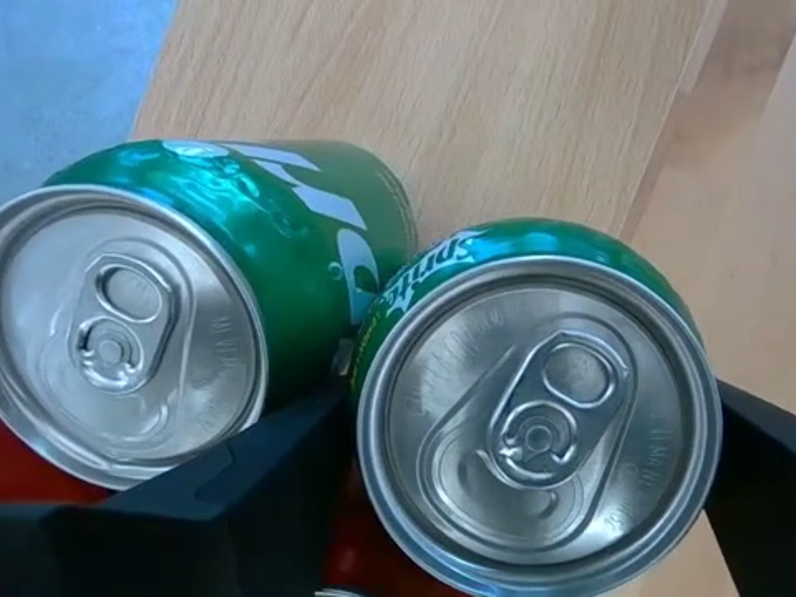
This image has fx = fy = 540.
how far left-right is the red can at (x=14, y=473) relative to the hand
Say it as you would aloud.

Four inches to the left

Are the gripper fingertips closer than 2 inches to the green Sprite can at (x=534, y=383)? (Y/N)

Y

